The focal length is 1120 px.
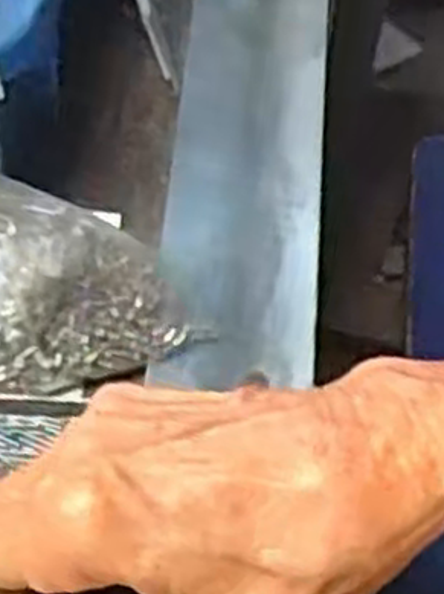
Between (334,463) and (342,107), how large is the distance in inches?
49.31

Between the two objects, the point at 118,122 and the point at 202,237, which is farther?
the point at 118,122

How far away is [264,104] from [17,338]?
0.499 ft

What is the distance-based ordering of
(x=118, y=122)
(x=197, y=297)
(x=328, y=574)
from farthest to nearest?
(x=118, y=122) > (x=197, y=297) > (x=328, y=574)

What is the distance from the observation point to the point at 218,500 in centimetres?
23.2

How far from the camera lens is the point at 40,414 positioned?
1.092 feet

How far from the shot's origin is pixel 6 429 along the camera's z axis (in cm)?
33.0

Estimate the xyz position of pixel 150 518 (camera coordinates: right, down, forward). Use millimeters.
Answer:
(-15, 46, 229)

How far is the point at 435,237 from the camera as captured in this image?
111.2 centimetres

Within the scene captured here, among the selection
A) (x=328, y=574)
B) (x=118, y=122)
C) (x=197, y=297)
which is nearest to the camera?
(x=328, y=574)

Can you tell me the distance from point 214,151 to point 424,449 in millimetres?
200

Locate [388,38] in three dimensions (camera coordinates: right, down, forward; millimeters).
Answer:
(215, -334, 1541)

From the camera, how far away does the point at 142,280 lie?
35.0 cm

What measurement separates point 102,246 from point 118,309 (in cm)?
2.0

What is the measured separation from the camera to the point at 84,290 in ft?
1.12

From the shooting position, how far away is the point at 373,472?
23.5 cm

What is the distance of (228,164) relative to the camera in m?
0.41

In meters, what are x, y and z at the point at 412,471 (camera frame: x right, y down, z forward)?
(0.040, 0.037, 0.238)

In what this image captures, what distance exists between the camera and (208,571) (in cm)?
23.0

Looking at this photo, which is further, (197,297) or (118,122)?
(118,122)

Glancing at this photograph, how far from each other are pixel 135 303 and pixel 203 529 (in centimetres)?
12.7
